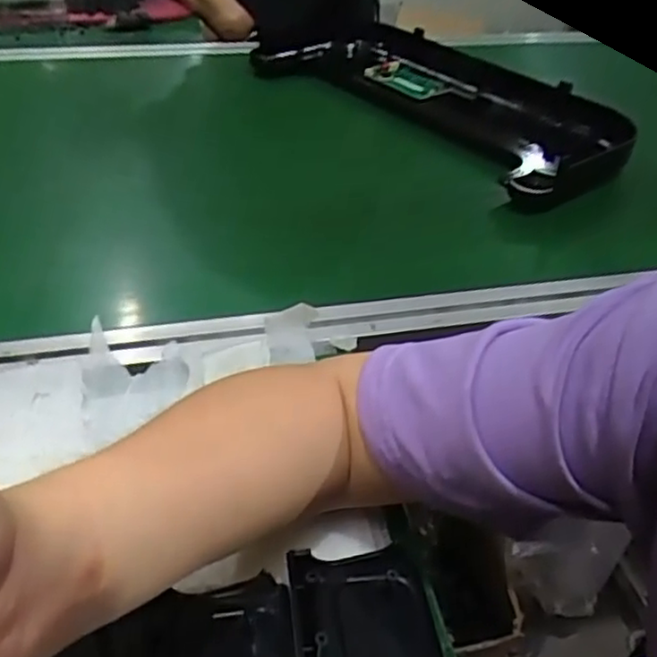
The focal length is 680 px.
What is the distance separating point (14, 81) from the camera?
87.9cm

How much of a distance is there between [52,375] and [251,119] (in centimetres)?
57.1

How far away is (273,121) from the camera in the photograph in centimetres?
91.2

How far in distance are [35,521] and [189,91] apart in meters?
0.80

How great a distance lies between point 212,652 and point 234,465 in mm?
114

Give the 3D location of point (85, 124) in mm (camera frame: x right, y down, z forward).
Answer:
(-307, -257, 863)

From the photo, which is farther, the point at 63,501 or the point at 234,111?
the point at 234,111

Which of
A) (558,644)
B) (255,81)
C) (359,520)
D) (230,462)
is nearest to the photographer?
(230,462)

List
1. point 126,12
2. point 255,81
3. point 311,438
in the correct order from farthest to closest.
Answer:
point 126,12
point 255,81
point 311,438

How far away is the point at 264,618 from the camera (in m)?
0.33

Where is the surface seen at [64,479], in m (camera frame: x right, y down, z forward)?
(-0.078, 0.044, 0.201)

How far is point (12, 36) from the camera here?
0.96 m

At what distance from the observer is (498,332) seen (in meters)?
0.31

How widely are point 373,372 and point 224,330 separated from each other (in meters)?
0.20

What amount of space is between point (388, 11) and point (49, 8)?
2.996 ft

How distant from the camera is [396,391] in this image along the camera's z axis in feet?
1.04

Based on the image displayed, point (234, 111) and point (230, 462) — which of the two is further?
point (234, 111)

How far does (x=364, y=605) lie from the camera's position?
338 millimetres

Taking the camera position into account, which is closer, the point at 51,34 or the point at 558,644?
the point at 51,34

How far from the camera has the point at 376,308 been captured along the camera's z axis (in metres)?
0.53

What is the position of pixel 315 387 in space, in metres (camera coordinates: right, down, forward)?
(-0.006, 0.029, 0.337)

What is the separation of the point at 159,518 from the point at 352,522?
17.4 cm

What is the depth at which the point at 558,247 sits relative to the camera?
663 mm
